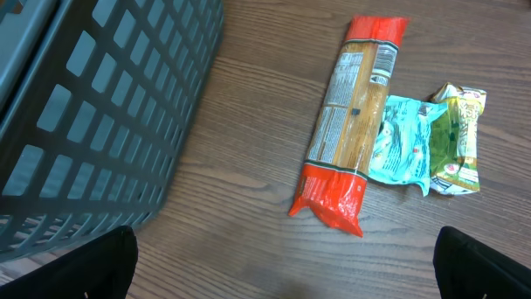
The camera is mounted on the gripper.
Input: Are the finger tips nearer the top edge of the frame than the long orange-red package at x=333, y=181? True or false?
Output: False.
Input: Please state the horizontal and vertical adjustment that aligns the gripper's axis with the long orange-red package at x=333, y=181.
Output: In the gripper's frame, pointing the fingers straight at the long orange-red package at x=333, y=181 calls for a shift of 6.0 centimetres right and 11.1 centimetres down.
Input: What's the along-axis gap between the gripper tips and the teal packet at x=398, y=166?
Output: 21.9 centimetres along the approach axis.
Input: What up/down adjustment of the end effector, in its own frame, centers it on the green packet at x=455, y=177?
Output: In the tool frame, the vertical correction needed to align with the green packet at x=455, y=177 is 10.1 centimetres down.
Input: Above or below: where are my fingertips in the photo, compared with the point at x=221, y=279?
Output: The fingertips appear above the point at x=221, y=279 in the photo.
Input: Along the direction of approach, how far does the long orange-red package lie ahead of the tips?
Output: 20.2 centimetres or so.
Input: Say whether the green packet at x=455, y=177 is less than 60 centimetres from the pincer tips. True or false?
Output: True
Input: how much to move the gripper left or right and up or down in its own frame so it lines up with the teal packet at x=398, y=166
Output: To center the teal packet at x=398, y=166 on the tool axis, the gripper moves 14.0 centimetres right and 10.2 centimetres down.
